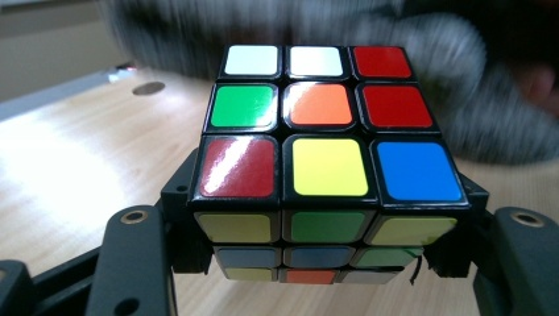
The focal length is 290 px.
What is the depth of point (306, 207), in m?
0.062
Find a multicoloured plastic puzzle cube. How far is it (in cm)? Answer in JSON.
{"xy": [327, 194], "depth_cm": 6.3}
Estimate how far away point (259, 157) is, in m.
0.068
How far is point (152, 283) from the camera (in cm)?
5.1
